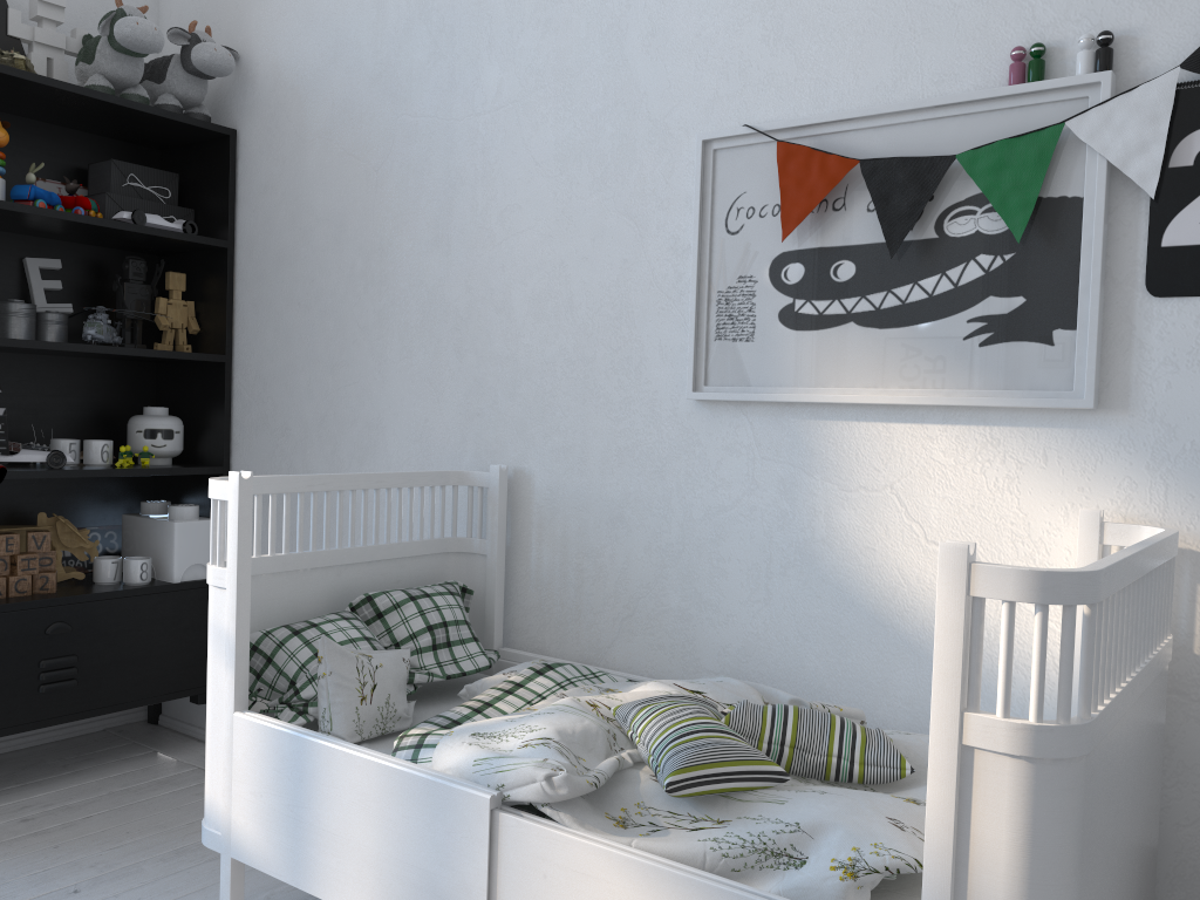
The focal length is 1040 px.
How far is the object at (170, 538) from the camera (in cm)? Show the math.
Endpoints: (122, 543), (209, 543)
Physical size ≈ 23.8 cm
Size in pixels = 209 − 122 = 87 px
Depth = focal length × physical size / size in pixels = 1040 × 23.8 / 87 = 284.5 cm
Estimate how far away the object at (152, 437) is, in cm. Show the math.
Endpoints: (155, 406), (155, 466)
Physical size ≈ 16.2 cm
Size in pixels = 466 − 406 = 60 px
Depth = focal length × physical size / size in pixels = 1040 × 16.2 / 60 = 280.8 cm
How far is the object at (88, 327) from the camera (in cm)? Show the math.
Endpoints: (0, 318), (150, 326)
Physical size ≈ 38.7 cm
Size in pixels = √((150 − 0)² + (326 − 318)²) = 150 px
Depth = focal length × physical size / size in pixels = 1040 × 38.7 / 150 = 268.3 cm
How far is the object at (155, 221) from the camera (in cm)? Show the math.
Endpoints: (114, 214), (197, 228)
Physical size ≈ 21.9 cm
Size in pixels = √((197 − 114)² + (228 − 214)²) = 84 px
Depth = focal length × physical size / size in pixels = 1040 × 21.9 / 84 = 271.1 cm
